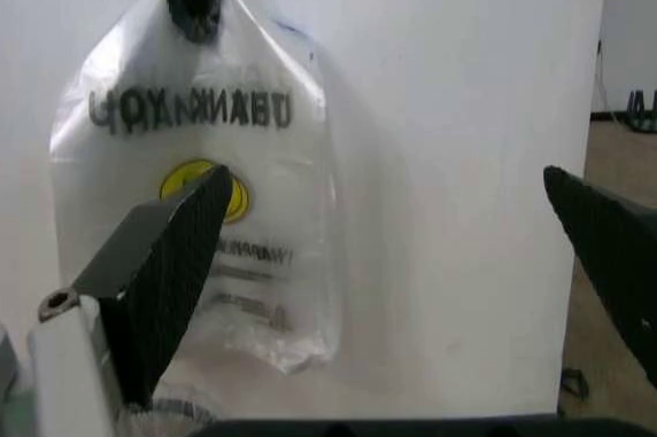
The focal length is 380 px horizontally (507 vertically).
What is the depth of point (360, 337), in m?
0.55
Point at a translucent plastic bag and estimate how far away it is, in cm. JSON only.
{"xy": [157, 107], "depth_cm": 44.1}
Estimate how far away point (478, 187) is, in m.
0.52
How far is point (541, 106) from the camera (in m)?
0.50
